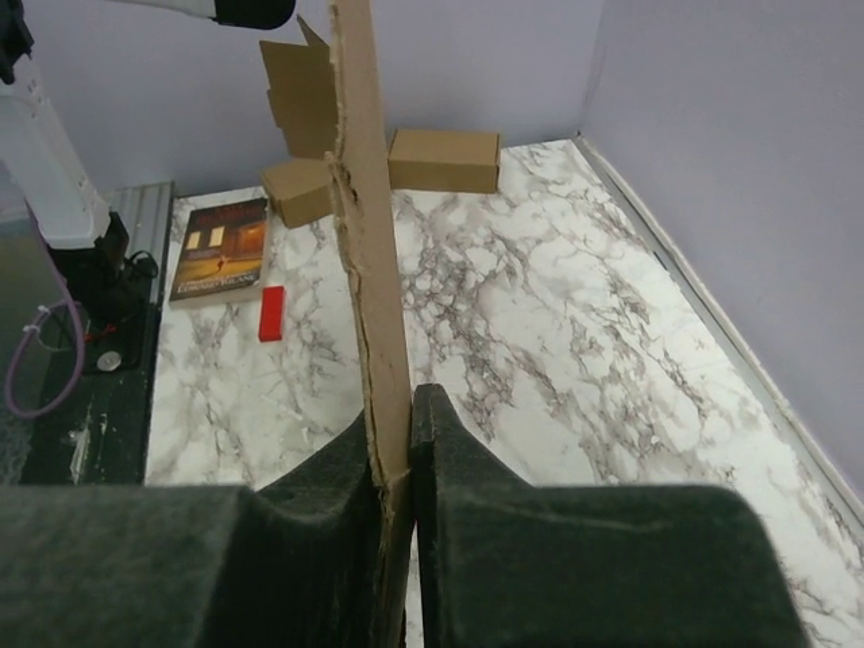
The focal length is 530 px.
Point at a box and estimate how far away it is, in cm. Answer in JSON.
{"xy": [429, 161], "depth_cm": 85.0}
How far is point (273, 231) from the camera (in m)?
0.82
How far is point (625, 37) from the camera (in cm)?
82.1
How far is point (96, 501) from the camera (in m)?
0.03
